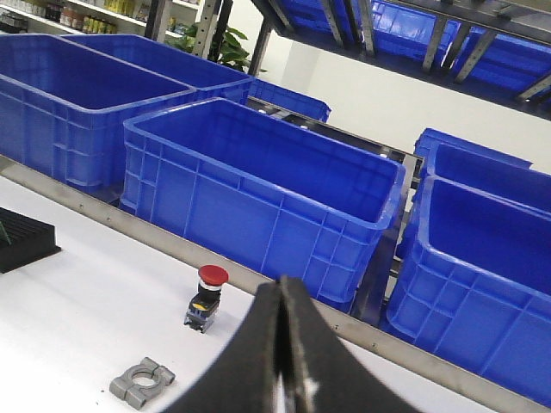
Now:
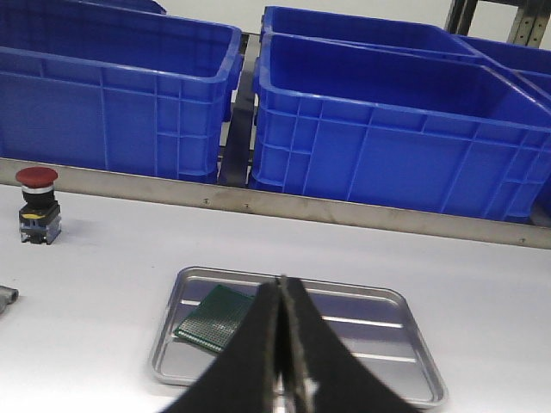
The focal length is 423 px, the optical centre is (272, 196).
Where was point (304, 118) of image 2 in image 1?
[455, 283]
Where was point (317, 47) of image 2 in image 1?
[478, 200]
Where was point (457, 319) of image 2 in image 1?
out of view
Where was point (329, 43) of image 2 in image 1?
[491, 199]
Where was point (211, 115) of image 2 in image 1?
[363, 253]
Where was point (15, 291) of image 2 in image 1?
[174, 376]
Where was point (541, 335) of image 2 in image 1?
out of view
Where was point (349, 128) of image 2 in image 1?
[501, 307]
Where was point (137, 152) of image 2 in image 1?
[289, 265]
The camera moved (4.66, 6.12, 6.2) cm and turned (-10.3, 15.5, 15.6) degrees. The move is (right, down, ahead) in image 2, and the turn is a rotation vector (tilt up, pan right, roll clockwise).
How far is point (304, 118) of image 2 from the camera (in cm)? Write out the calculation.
Match in image 1: (455, 283)
Lens distortion: small
Without the rotation = (455, 283) rotated by (10.3, -15.5, -15.6) degrees = (335, 170)
Shift in y = 170 − 118 = 52 px
Pixels from centre = 170 − 196 = -26 px
Depth = (focal length × move down − pixels from centre × move ahead) / shift = (423 × 6.12 − (-26) × 6.2) / 52 = (2588.76 − (-161.2)) / 52 = 2749.96 / 52 = 52.9 cm
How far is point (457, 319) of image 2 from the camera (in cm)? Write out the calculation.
Match in image 1: out of view, so can't triangulate
Depth ≈ 44.6 cm
